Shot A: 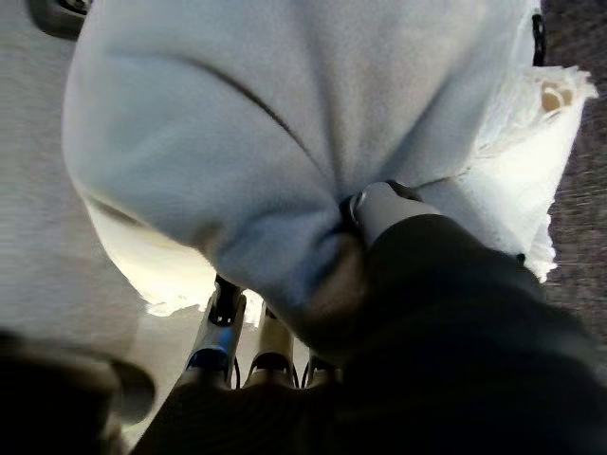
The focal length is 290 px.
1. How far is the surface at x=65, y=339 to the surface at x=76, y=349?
0.6 inches
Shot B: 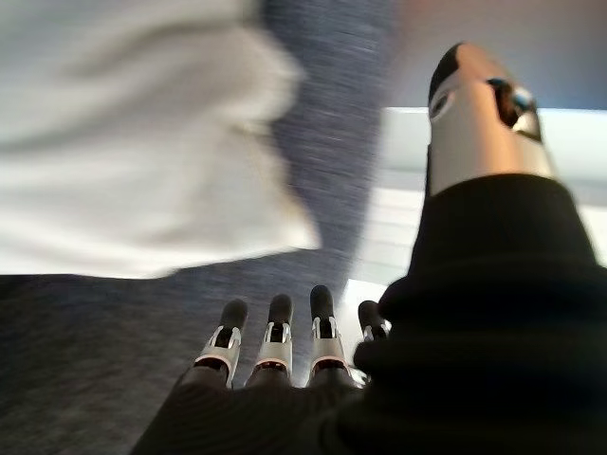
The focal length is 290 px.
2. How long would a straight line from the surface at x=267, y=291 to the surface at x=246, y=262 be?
1.4 inches
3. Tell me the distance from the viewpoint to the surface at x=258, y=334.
10.9 inches
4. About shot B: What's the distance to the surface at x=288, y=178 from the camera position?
11.3 inches
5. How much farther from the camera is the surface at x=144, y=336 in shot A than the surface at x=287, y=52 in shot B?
4.7 inches
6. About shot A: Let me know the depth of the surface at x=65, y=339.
13.6 inches
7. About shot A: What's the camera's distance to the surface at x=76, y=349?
13.7 inches
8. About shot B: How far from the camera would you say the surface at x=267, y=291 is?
11.3 inches
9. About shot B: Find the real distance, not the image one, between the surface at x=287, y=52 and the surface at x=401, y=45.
5.9 inches
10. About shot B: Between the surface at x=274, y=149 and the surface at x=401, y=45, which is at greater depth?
the surface at x=401, y=45
